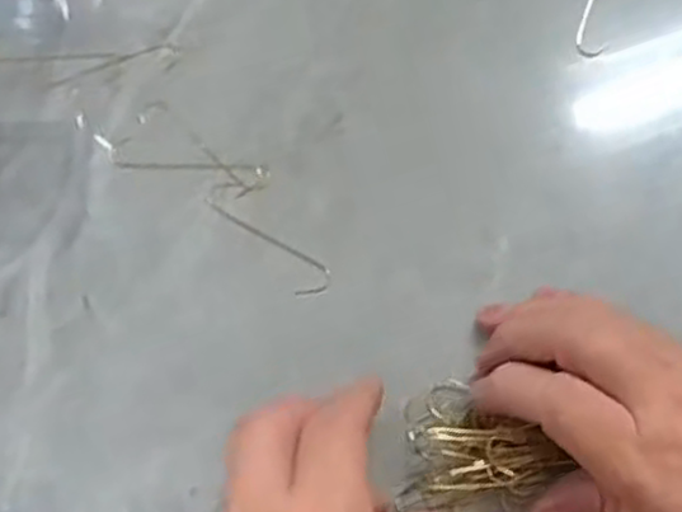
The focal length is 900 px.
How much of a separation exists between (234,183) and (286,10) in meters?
0.084

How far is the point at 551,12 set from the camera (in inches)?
15.13

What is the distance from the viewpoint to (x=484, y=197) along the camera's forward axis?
35.8 centimetres

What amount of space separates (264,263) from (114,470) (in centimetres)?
9.3

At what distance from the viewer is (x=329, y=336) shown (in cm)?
34.9

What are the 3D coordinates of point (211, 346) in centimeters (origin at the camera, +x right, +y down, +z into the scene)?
(-4.6, 3.5, 35.5)

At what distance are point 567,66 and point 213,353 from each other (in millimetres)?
186

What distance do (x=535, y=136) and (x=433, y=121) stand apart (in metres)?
0.043

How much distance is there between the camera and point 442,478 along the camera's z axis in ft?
1.035

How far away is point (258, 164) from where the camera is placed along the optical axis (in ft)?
1.245

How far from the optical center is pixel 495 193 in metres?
0.359

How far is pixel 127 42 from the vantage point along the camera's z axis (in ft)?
1.338

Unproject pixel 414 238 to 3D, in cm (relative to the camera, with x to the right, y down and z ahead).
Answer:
(3.1, -0.7, 35.8)

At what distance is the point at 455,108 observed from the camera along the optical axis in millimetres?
372

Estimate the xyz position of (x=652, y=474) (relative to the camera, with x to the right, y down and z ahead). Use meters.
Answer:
(0.098, 0.068, 0.267)

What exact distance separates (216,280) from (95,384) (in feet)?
0.192

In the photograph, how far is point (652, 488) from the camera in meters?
0.267

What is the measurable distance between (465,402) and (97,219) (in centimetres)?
16.6
